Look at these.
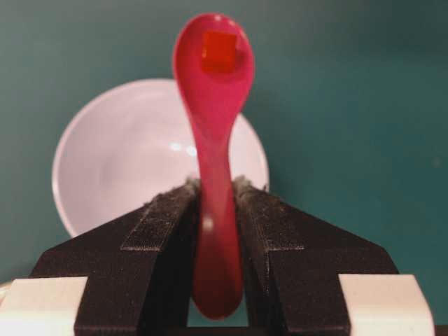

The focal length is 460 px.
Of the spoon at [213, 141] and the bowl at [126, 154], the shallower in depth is the spoon.
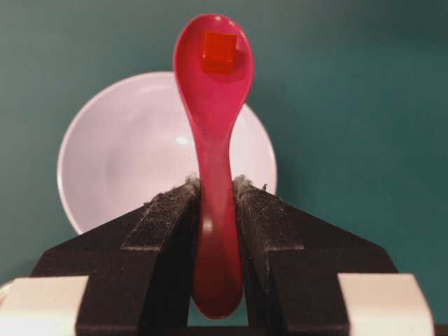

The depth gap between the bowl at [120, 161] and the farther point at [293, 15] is 4.2 in.
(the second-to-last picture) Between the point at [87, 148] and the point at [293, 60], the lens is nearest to the point at [87, 148].
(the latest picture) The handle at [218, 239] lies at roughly 6.1 in from the camera.
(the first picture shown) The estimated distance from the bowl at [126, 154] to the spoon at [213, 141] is 8.7 in.
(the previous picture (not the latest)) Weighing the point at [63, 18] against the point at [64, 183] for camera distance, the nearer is the point at [64, 183].
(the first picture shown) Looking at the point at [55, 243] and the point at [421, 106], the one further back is the point at [421, 106].
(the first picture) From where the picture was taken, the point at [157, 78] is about 16.8 in away.
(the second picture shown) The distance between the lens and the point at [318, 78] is 17.6 in.
